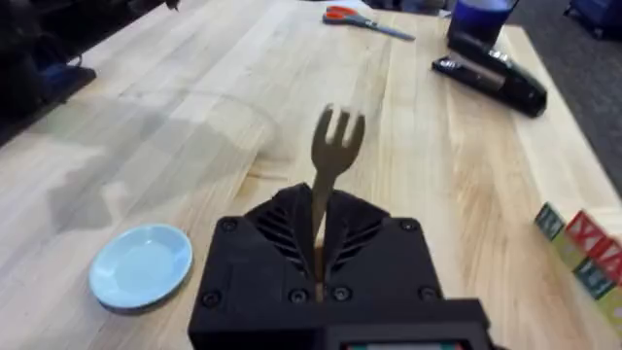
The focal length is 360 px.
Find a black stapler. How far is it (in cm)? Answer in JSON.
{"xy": [476, 64], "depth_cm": 55.2}
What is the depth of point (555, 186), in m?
0.403
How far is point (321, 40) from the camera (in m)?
0.671
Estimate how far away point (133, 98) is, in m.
0.497
